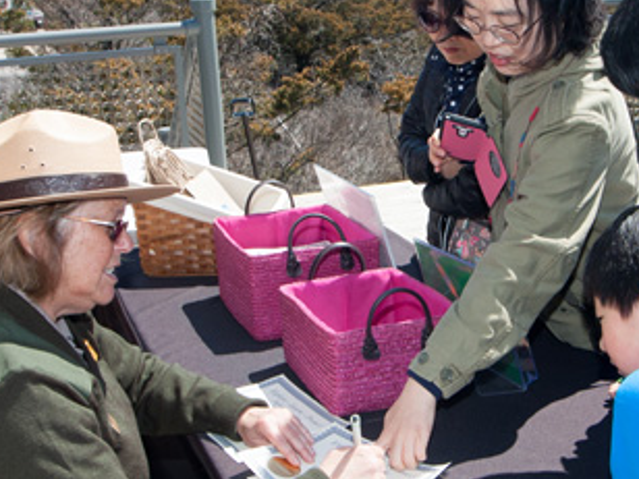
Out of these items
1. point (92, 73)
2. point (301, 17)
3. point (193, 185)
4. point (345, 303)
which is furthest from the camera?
point (301, 17)

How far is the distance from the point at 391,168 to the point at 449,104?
10.8m

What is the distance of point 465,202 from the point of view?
2.33 meters

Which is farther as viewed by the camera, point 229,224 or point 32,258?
point 229,224

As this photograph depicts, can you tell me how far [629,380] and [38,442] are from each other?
2.49 feet

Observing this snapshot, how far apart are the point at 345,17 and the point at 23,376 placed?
57.2 ft

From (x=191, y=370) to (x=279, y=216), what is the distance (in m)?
0.57

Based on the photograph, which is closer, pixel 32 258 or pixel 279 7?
pixel 32 258

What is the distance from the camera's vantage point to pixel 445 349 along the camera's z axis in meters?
1.50

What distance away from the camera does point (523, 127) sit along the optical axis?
70.6 inches

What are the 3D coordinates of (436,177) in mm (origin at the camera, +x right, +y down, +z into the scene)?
(324, -172, 2553)

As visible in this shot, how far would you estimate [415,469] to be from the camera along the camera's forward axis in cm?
149

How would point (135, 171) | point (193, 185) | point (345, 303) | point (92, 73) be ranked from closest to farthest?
point (345, 303)
point (193, 185)
point (135, 171)
point (92, 73)

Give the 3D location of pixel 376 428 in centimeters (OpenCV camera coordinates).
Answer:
(10, 33, 165)

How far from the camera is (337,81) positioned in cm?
1616

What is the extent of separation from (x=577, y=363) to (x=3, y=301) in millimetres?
1094

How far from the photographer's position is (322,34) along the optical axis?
17338 mm

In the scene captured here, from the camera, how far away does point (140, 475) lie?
1.51 metres

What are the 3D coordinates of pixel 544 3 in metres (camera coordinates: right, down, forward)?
(0.41, -0.43, 1.65)

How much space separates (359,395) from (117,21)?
47.2 ft

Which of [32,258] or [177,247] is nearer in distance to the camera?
[32,258]

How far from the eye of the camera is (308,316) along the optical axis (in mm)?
1749

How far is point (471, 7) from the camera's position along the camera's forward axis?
1.68 metres
